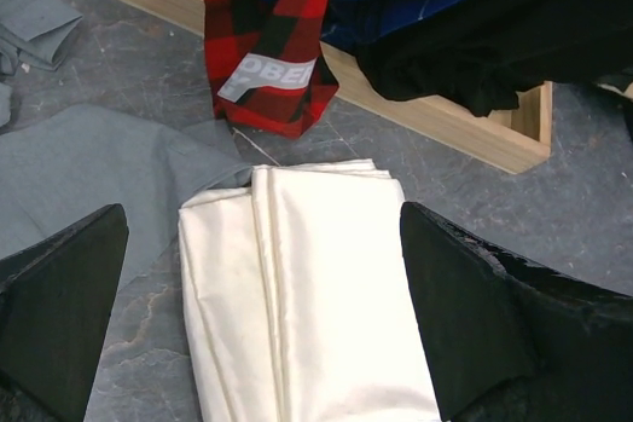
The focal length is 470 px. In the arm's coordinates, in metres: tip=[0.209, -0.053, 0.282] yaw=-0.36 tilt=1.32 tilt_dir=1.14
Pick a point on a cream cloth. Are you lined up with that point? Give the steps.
Cream cloth: at (307, 353)
Spot straight below the gripper: (171, 311)
Offset right in the picture ~ 0.111 m
Offset up in the picture ~ -0.032 m
Picture right, in the arm's axes = (cos(yaw), sin(yaw)) = (cos(-0.36), sin(-0.36)) = (0.936, -0.352)
Picture up, in the arm's axes = (-sin(yaw), cos(yaw)) = (0.352, 0.936)
Move = offset right * picture right + offset up * picture up = 0.111 * (0.936, -0.352) + (-0.032) * (0.352, 0.936) = (0.093, -0.069) m
New position = tip + move = (0.209, -0.053) + (0.093, -0.069) = (0.302, -0.122) m
Length of the move = sqrt(0.093**2 + (-0.069)**2) = 0.116 m
Lined up (within 0.02 m)? 0.116 >= 0.02, so no
